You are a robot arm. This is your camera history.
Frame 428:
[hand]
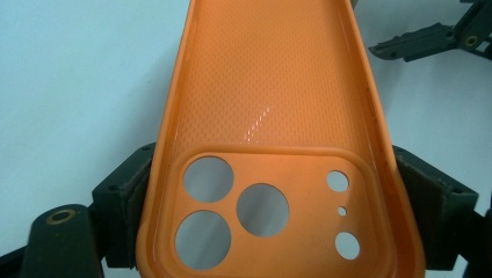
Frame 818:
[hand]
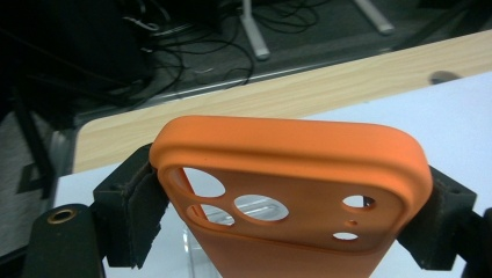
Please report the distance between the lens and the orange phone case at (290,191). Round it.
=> ~0.07 metres
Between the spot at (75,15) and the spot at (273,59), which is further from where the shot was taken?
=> The spot at (273,59)
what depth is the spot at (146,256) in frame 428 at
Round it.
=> ~0.07 metres
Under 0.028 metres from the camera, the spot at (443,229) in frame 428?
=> No
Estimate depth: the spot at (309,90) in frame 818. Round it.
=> ~0.39 metres
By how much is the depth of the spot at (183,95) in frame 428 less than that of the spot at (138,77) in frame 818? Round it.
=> 1.17 metres
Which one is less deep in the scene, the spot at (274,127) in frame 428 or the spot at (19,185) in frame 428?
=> The spot at (274,127) in frame 428
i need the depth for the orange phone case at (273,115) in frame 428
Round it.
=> ~0.10 metres
